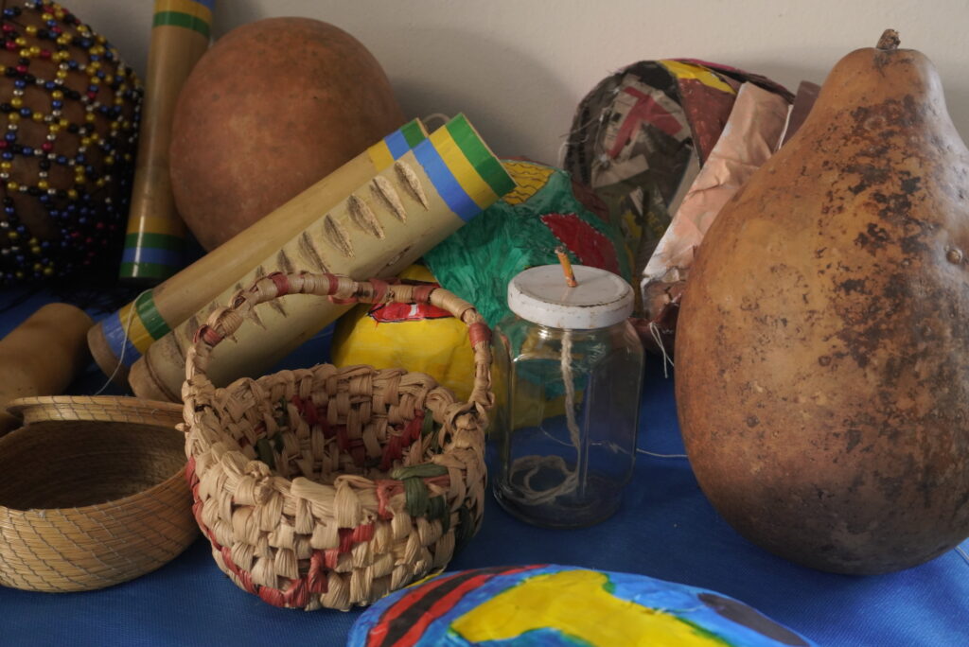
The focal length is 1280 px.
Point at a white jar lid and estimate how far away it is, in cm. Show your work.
Location: (569, 301)
Edge pixels: (508, 293), (633, 300)
Size in pixels = √((633 - 508)² + (300 - 293)²) = 125 px
True size ≈ 6.1 cm
Depth = focal length · true size / size in pixels = 1280 · 6.1 / 125 = 62.5 cm
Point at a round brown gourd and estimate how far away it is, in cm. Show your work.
Location: (273, 120)
Edge pixels: (175, 201), (361, 44)
Size in pixels = √((361 - 175)² + (201 - 44)²) = 243 px
True size ≈ 15.5 cm
Depth = focal length · true size / size in pixels = 1280 · 15.5 / 243 = 81.6 cm
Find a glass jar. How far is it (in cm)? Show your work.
Location: (566, 397)
Edge pixels: (558, 527), (577, 266)
Size in pixels = √((577 - 558)² + (527 - 266)²) = 262 px
True size ≈ 14.0 cm
Depth = focal length · true size / size in pixels = 1280 · 14.0 / 262 = 68.4 cm
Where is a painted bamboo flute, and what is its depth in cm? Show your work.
Location: (341, 249)
Edge pixels: (147, 397), (489, 150)
Size in pixels = √((489 - 147)² + (397 - 150)²) = 422 px
True size ≈ 23.9 cm
Depth = focal length · true size / size in pixels = 1280 · 23.9 / 422 = 72.5 cm
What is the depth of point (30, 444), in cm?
66.3
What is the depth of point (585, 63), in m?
0.889
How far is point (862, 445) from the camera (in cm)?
56.9
